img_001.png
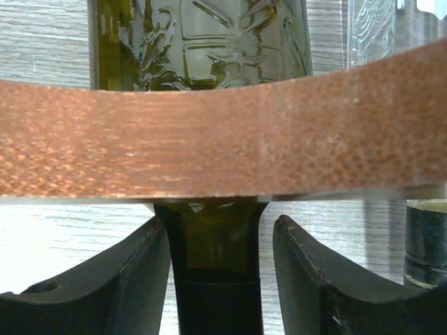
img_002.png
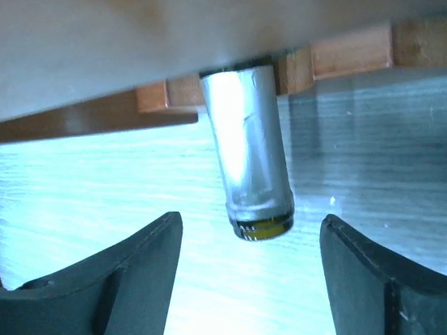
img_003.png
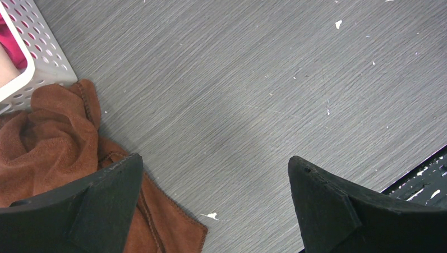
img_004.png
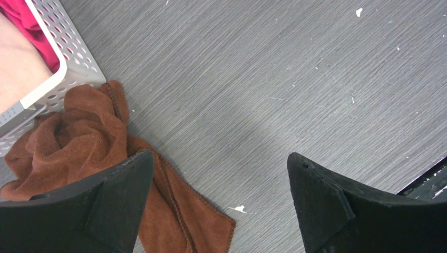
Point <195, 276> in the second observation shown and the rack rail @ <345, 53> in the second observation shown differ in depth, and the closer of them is the rack rail @ <345, 53> in the second observation shown.
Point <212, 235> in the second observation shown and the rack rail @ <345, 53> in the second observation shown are 140 mm apart.
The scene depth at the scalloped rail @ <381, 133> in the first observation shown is 40 mm.
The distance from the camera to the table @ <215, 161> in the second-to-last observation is 301 mm.
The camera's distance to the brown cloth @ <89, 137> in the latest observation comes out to 239 mm.
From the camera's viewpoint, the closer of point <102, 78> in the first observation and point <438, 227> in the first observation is point <102, 78> in the first observation.
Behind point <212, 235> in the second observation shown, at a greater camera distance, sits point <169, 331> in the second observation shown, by 45 mm.
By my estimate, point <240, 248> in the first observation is 113 mm from the camera.
